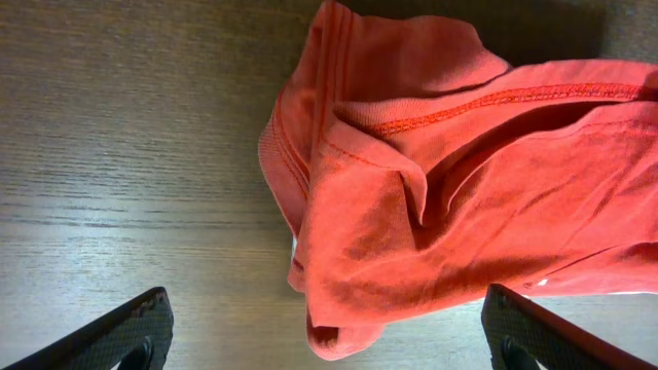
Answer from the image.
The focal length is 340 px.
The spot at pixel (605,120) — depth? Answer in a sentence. The spot at pixel (605,120) has a depth from the camera of 6.0 in.
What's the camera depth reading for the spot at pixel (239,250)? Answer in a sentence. The estimated depth of the spot at pixel (239,250) from the camera is 8.2 in.
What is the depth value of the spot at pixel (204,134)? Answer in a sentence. Measured from the camera, the spot at pixel (204,134) is 6.6 in away.
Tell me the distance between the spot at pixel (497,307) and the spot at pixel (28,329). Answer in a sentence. Measured in 3D, the distance from the spot at pixel (497,307) to the spot at pixel (28,329) is 11.6 in.
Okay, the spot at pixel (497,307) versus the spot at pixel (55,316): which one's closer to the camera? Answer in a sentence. Of the spot at pixel (497,307) and the spot at pixel (55,316), the lower depth value goes to the spot at pixel (497,307).
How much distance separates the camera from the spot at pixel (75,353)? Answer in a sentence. The distance between the camera and the spot at pixel (75,353) comes out to 2.4 in.
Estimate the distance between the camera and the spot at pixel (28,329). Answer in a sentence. Relative to the camera, the spot at pixel (28,329) sits at a depth of 9.0 in.
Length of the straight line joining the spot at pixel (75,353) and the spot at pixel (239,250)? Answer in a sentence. Measured point to point, the spot at pixel (75,353) and the spot at pixel (239,250) are 5.9 in apart.
